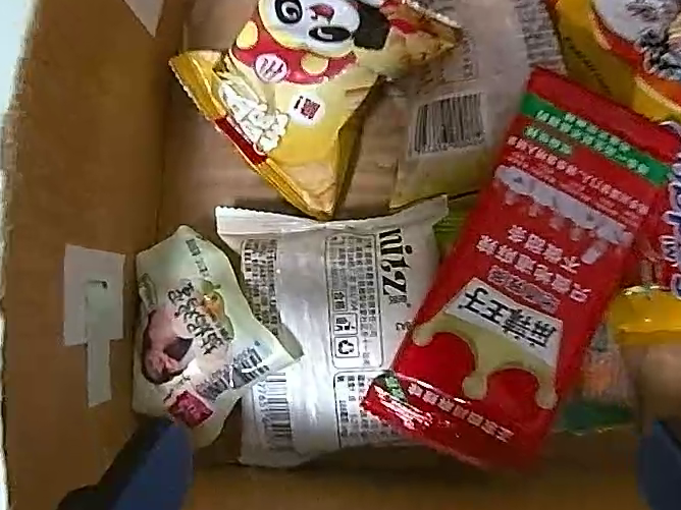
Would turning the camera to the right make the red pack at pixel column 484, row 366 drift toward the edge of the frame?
No.
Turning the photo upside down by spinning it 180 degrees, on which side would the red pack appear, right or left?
Left.
